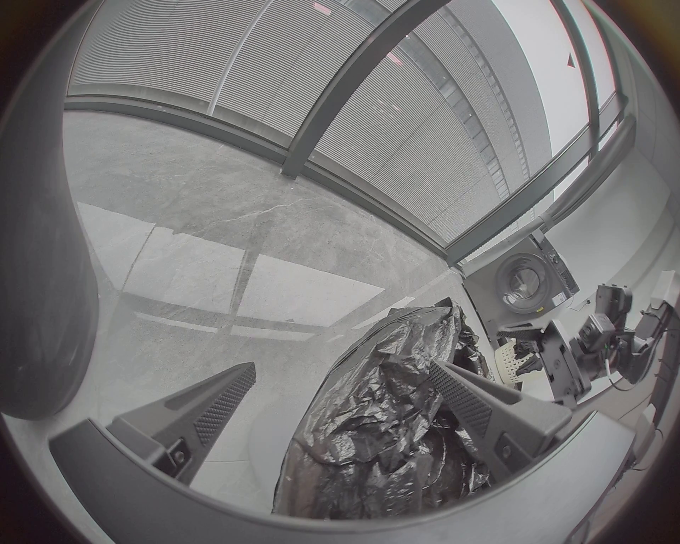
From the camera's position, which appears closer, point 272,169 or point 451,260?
point 272,169

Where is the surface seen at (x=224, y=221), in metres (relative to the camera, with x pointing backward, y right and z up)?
(-0.389, -0.277, 0.122)

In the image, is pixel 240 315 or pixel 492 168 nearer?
pixel 240 315

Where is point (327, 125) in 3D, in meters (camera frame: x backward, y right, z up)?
(-0.556, -0.045, 0.531)

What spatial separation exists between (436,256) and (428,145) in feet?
2.806

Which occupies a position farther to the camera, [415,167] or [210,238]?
[415,167]

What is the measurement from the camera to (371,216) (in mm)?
955

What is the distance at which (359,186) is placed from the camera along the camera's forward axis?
0.914 meters

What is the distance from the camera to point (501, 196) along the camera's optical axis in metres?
1.039

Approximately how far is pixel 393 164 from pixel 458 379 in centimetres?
97.6

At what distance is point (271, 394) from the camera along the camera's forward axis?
261mm

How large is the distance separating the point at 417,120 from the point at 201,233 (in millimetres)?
923

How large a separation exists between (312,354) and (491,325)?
1.518 metres

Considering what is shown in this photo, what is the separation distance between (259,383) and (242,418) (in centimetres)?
6.5

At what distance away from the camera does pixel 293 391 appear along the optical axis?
28.5cm

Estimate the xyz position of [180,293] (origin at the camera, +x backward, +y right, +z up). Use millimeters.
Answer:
(-255, -275, -37)

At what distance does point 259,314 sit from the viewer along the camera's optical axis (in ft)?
1.077

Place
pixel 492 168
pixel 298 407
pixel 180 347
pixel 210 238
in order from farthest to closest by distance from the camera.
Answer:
pixel 492 168
pixel 210 238
pixel 298 407
pixel 180 347

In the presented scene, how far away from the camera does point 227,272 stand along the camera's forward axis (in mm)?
333

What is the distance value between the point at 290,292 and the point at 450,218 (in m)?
1.286

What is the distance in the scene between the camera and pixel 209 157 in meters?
0.472

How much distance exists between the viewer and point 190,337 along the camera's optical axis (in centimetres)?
23.2

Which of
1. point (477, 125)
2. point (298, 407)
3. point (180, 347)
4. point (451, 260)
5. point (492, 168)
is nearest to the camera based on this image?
point (180, 347)
